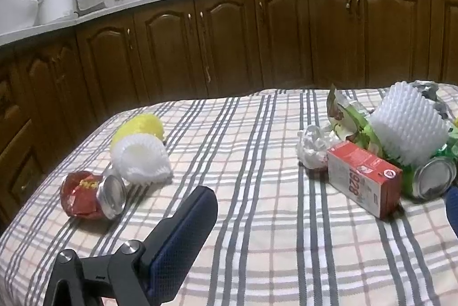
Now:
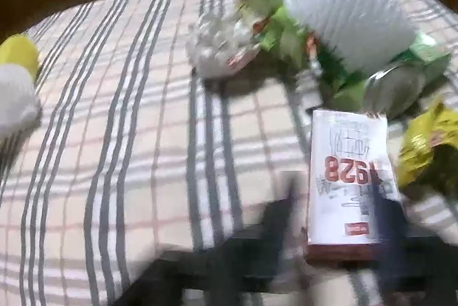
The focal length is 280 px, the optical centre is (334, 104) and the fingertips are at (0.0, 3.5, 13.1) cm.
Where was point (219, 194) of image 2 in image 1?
[317, 237]
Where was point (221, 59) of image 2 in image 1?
[320, 156]
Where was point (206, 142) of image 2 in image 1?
[310, 208]
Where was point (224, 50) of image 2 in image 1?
[322, 150]
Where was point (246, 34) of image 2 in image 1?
[338, 140]
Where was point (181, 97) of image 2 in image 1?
[292, 180]
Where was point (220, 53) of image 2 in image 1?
[319, 152]
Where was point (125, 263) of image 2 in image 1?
[245, 271]
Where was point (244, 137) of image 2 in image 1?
[336, 207]
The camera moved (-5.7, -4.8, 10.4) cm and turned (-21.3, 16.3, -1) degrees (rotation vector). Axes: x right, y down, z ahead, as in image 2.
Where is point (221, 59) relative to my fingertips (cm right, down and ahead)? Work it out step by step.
In image 1: (320, 156)
Lens distortion: too large to triangulate
Depth by eye ~ 21.0 cm
Right of the camera ~ -9.1 cm
Down from the camera ~ -3.6 cm
Offset = (right, down, depth) - fingertips = (-9.1, -3.6, 21.0) - (0.0, 3.5, 13.1) = (-9.1, -7.1, 7.9) cm
Would closing now pinch that exact spot? no
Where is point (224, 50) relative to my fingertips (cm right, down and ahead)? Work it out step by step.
In image 1: (322, 150)
Lens distortion: too large to triangulate
Depth by eye ~ 21.0 cm
Right of the camera ~ -8.9 cm
Down from the camera ~ -4.3 cm
Offset = (right, down, depth) - fingertips = (-8.9, -4.3, 21.0) - (0.0, 3.5, 13.1) = (-8.9, -7.8, 7.9) cm
Would closing now pinch that exact spot? no
